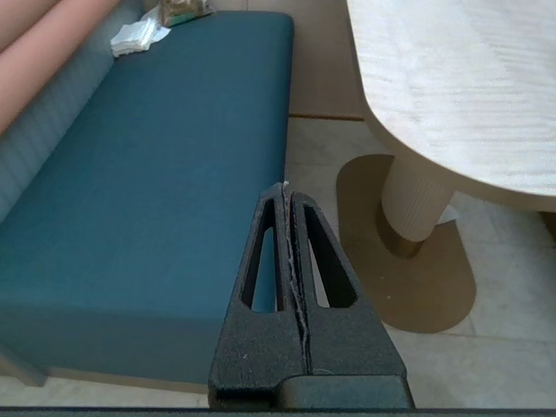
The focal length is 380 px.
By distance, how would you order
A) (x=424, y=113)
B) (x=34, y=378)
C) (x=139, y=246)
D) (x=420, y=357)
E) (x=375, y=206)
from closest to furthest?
(x=424, y=113) → (x=139, y=246) → (x=34, y=378) → (x=420, y=357) → (x=375, y=206)

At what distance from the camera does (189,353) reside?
23.26 inches

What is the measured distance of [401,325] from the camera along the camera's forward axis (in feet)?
3.364

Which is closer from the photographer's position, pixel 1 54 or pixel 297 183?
pixel 1 54

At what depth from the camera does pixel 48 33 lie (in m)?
0.596

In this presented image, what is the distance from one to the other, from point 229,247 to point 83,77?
0.590 meters

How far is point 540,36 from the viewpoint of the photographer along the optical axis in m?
0.554

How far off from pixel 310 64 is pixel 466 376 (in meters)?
1.131

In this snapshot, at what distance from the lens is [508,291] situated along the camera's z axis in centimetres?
113.1

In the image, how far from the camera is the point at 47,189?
635 millimetres

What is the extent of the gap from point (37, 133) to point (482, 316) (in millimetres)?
1167

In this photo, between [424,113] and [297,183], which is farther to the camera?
[297,183]

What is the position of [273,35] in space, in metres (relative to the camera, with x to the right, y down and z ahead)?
(-0.019, -0.493, 1.090)

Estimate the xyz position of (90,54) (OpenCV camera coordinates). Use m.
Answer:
(-0.452, -0.370, 0.875)

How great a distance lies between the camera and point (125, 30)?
1074 mm

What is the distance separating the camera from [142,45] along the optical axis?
40.82 inches

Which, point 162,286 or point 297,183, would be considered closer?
point 162,286

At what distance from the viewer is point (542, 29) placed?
0.569 m

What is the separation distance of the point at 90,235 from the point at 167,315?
19.6 centimetres

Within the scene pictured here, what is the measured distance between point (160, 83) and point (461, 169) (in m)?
0.755

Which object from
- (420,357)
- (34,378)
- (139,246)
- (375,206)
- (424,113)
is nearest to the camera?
(424,113)

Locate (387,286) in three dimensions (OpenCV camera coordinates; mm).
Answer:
(306, 224, 1095)

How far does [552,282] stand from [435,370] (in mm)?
491
